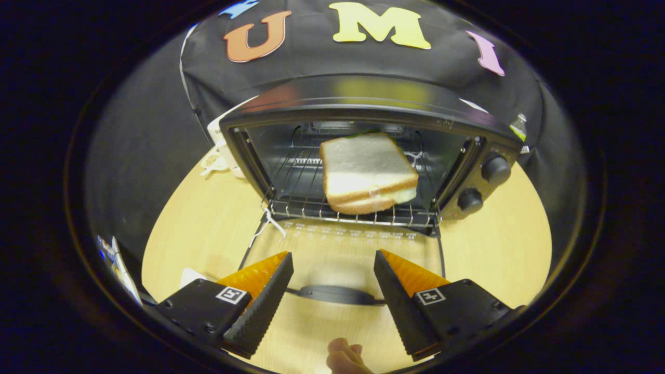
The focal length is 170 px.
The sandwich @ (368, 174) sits 18.3 centimetres from the camera.
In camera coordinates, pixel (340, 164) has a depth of 20.1 centimetres.
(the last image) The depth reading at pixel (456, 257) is 19.7 centimetres.
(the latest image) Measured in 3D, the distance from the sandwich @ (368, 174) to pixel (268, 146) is 14.0 centimetres.
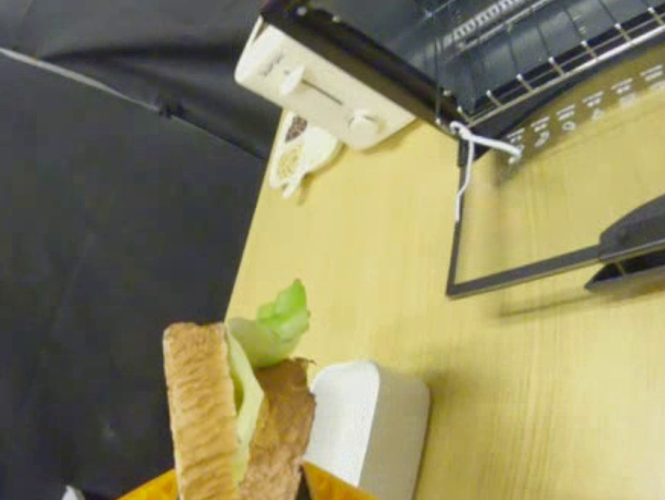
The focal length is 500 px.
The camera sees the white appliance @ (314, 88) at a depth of 40.6 centimetres.
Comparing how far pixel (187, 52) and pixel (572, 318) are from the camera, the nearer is pixel (572, 318).
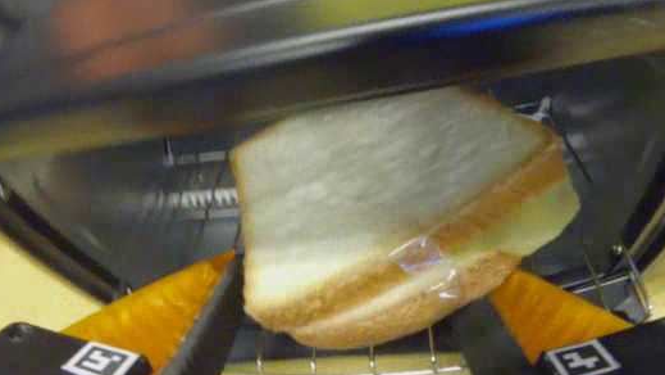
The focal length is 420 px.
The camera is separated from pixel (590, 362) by 7.0 centimetres.
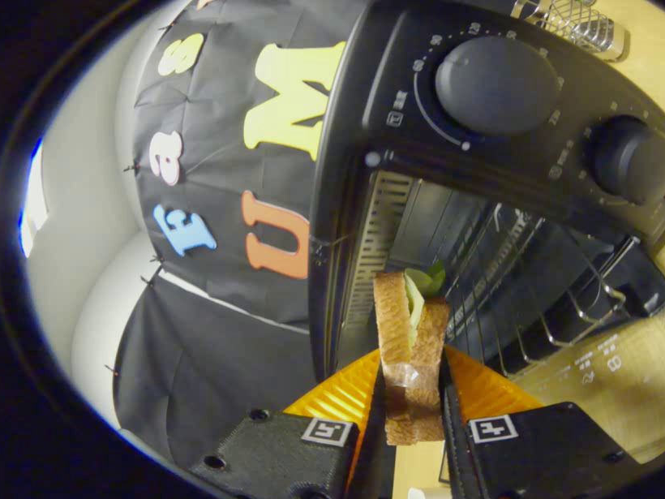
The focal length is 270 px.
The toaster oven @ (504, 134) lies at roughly 5.5 centimetres from the camera.
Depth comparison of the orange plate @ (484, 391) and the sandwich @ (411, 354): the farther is the sandwich.
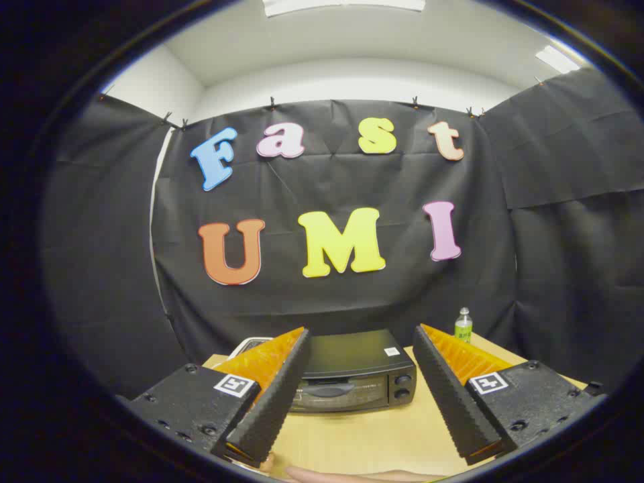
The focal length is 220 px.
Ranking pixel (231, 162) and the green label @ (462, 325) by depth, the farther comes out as pixel (231, 162).
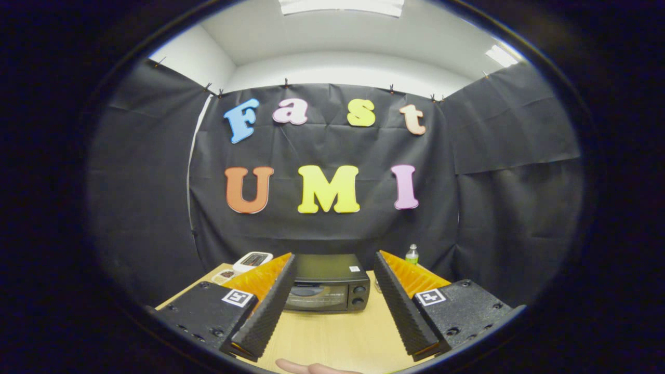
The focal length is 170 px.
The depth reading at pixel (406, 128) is 102.0 centimetres.
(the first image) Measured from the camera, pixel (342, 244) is 23.5 centimetres away.
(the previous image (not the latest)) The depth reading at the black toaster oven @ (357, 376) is 35.0 centimetres.
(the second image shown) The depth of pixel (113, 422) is 98.6 centimetres.
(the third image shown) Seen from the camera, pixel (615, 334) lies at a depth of 7.8 centimetres.
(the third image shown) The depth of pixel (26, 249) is 14.6 centimetres.
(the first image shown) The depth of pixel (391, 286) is 9.5 centimetres.
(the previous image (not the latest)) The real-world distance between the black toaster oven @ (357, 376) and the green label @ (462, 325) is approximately 40.9 centimetres.
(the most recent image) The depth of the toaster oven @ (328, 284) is 39.4 centimetres.
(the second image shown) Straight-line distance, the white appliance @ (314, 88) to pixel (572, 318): 29.1 centimetres.
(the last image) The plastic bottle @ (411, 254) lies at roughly 61.7 centimetres from the camera.
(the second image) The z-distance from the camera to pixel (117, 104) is 94.5 centimetres.
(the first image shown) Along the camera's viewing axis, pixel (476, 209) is 16.2 centimetres out.
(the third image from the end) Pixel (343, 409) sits 8.3 centimetres from the camera.
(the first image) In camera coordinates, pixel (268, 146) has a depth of 21.1 centimetres.
